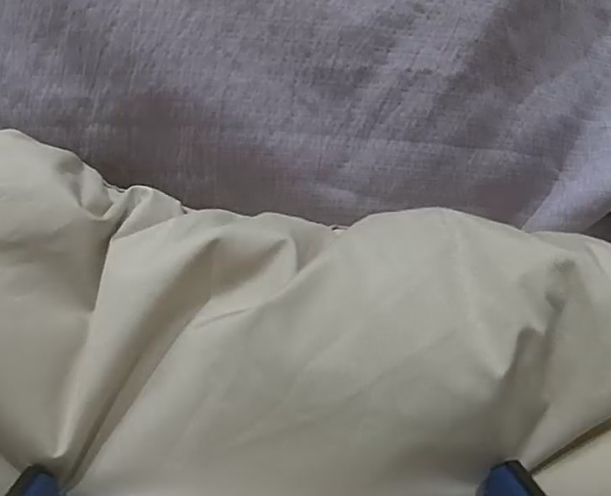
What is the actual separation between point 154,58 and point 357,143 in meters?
0.074

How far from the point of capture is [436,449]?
0.326ft

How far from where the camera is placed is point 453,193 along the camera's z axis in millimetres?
180

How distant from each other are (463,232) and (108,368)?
0.284 ft

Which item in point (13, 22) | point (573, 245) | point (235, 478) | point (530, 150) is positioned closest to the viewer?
point (235, 478)

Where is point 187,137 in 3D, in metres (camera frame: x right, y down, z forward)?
(-0.039, -0.038, 0.168)

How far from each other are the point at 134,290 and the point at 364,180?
95 millimetres

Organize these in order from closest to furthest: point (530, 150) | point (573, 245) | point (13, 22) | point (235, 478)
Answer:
point (235, 478), point (573, 245), point (13, 22), point (530, 150)

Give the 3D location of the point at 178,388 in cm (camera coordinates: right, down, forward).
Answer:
(-2.5, 2.8, 9.9)

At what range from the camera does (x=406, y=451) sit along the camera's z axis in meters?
0.098

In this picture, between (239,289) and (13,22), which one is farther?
(13,22)

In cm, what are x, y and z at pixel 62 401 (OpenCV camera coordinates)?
(-5.4, 3.3, 10.1)

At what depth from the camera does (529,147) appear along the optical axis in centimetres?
18.3

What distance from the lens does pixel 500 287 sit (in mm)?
108

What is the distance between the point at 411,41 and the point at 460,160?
0.046 meters

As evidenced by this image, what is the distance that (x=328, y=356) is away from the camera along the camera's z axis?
10.0cm

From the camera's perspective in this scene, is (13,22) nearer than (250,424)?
No

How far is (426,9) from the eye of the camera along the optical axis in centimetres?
16.8

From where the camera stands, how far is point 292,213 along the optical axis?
176mm

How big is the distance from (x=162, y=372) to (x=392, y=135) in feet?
0.372

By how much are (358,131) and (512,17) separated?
7.7 centimetres

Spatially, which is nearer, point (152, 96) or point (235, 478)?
point (235, 478)

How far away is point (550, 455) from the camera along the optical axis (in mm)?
105
